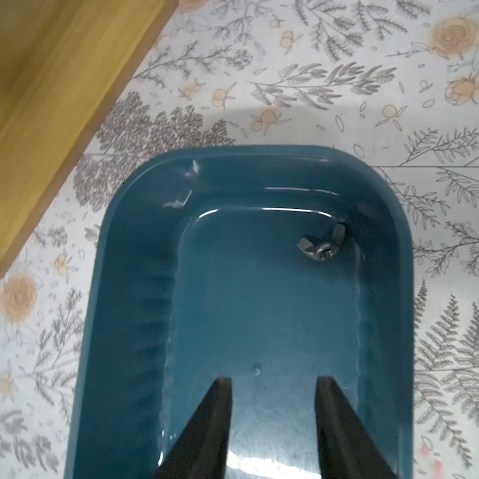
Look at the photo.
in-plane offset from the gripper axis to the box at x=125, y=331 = 9.3 centimetres left, 3.4 centimetres down
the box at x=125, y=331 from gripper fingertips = 11.7 centimetres
